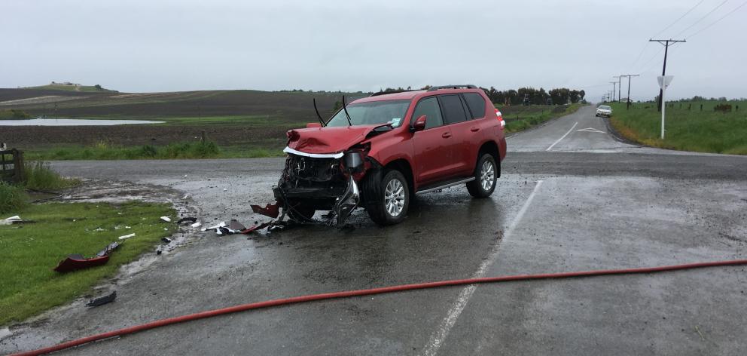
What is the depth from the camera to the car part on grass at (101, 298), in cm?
523.4
